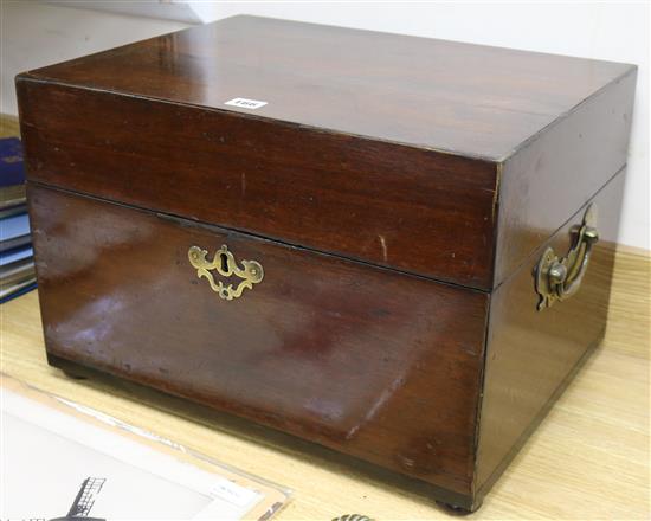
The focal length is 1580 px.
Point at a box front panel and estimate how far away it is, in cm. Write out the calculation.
Pixel: (268, 333)
Edges: (37, 255), (477, 404)
Size in pixels = sqrt((477 - 37)^2 + (404 - 255)^2) = 465 px
Physical size: about 40.3 cm
Distance = focal length * physical size / size in pixels = 1580 * 40.3 / 465 = 136.9 cm
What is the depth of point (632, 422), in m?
1.475
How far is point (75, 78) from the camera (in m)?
1.405
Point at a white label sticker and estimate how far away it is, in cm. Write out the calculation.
Pixel: (245, 103)
Edges: (224, 103), (265, 104)
Size in pixels = sqrt((265 - 224)^2 + (104 - 103)^2) = 41 px
Physical size: about 3.5 cm
Distance = focal length * physical size / size in pixels = 1580 * 3.5 / 41 = 134.9 cm
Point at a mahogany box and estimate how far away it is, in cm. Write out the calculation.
Pixel: (334, 230)
Edges: (31, 187), (608, 272)
Size in pixels = sqrt((608 - 31)^2 + (272 - 187)^2) = 583 px
Physical size: about 50.3 cm
Distance = focal length * physical size / size in pixels = 1580 * 50.3 / 583 = 136.3 cm
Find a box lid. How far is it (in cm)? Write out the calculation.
Pixel: (311, 135)
Edges: (23, 116), (610, 173)
Size in pixels = sqrt((610 - 23)^2 + (173 - 116)^2) = 590 px
Physical size: about 50.4 cm
Distance = focal length * physical size / size in pixels = 1580 * 50.4 / 590 = 135.0 cm
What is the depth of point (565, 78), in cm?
142.8
